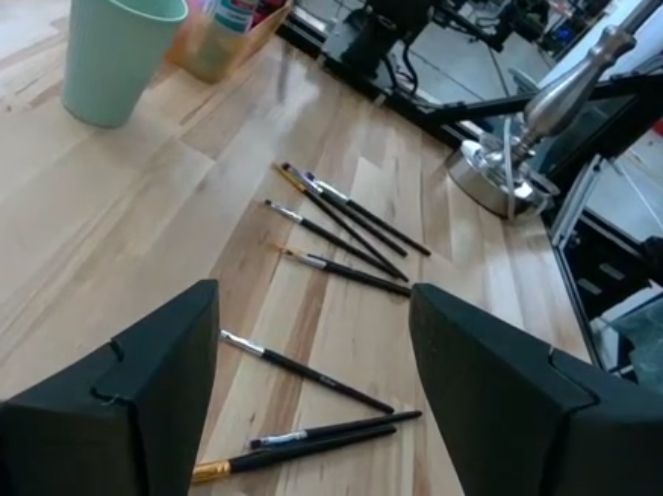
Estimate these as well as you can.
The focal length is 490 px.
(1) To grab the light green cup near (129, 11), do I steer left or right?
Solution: left
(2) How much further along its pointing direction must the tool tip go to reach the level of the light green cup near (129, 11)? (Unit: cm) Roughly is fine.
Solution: 25
